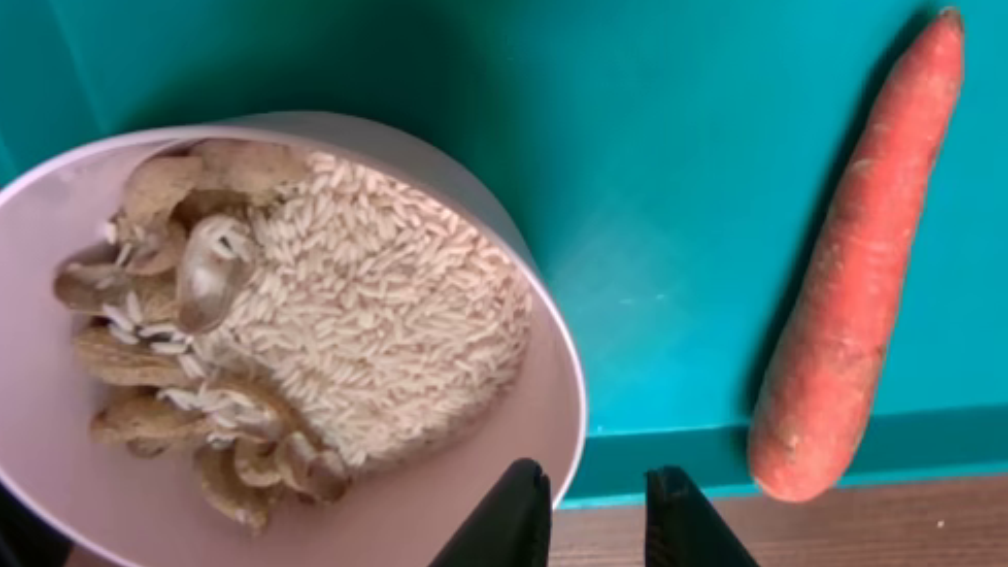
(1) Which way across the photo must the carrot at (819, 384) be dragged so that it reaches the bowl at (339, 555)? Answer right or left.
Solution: left
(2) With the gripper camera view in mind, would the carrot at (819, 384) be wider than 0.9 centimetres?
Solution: yes
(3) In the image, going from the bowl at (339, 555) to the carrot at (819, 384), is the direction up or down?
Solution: up
